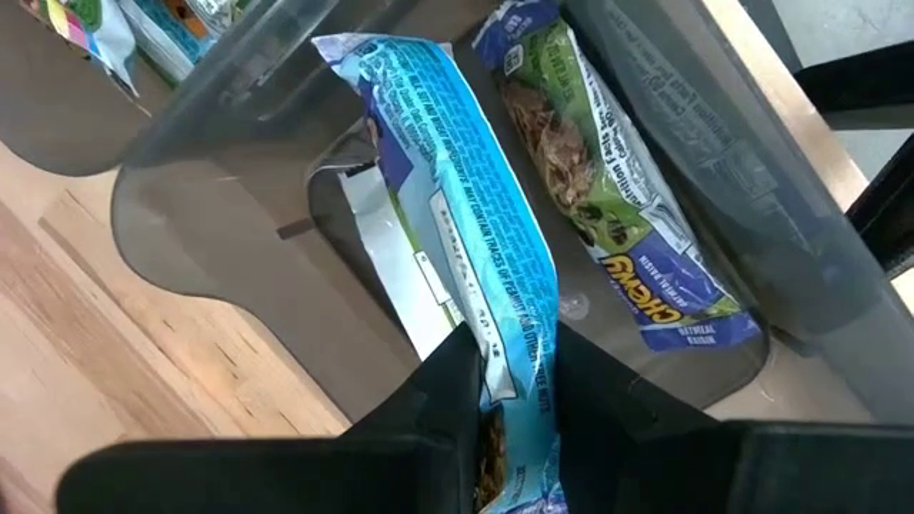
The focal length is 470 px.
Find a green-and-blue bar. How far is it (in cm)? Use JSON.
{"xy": [614, 214], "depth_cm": 15.4}
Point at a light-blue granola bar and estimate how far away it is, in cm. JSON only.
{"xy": [457, 214], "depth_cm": 9.3}
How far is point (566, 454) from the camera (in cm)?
8.2
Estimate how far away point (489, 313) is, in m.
0.09
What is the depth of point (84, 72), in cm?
13.7
